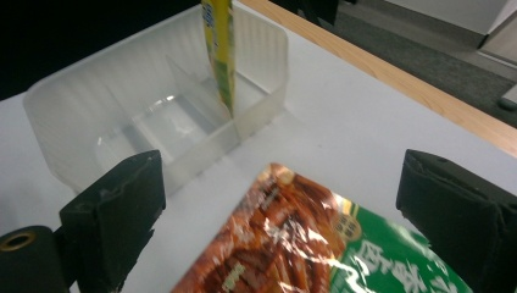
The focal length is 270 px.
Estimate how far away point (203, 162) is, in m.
0.27
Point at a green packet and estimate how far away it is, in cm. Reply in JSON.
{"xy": [300, 241], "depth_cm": 22.0}
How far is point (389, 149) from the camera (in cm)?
27.8
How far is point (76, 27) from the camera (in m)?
1.00
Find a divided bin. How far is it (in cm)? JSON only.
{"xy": [129, 103], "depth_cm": 32.2}
